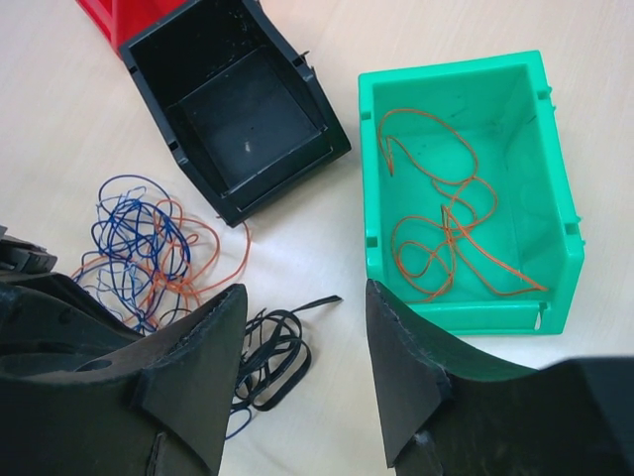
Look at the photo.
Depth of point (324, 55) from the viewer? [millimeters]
approx. 379 mm
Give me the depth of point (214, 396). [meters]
approx. 0.100 m
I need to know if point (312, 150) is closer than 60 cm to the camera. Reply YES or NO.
YES
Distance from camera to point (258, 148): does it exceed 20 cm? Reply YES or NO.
YES
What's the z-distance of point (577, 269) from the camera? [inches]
approx. 8.6 in
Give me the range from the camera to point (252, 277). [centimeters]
approx. 33.2 cm
